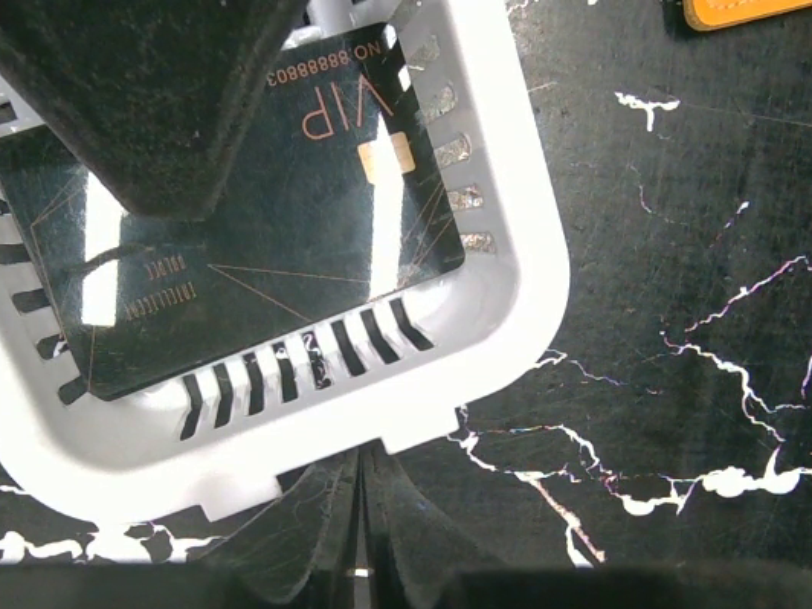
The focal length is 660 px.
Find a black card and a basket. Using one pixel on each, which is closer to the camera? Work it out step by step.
Black card: pixel (328, 232), depth ≈ 14.2 cm
Basket: pixel (130, 458), depth ≈ 12.0 cm
Compare the depths: 12.0 < 14.2
Answer: basket
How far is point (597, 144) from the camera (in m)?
0.157
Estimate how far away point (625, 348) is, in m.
0.168
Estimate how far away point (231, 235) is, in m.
0.138
